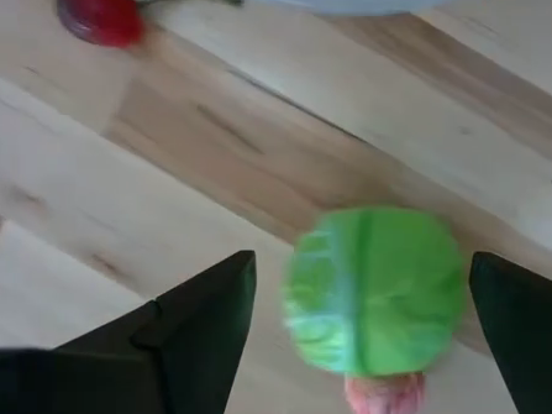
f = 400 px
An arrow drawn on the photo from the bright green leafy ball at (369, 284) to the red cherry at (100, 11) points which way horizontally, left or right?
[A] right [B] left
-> B
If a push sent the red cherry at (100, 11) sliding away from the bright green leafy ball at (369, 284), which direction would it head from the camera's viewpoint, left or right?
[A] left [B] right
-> A
